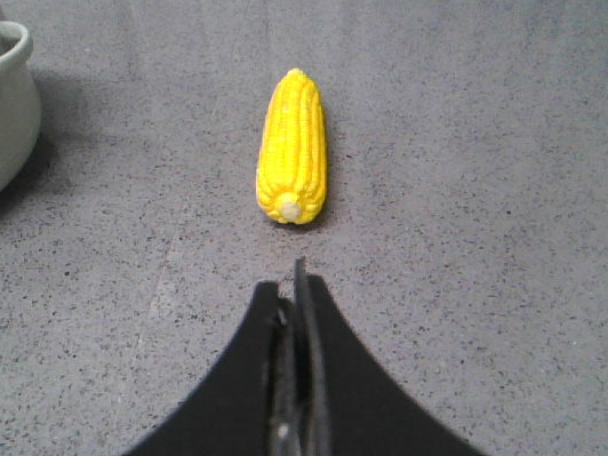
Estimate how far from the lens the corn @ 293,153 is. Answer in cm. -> 38.8 cm.
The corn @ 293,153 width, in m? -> 0.049 m.
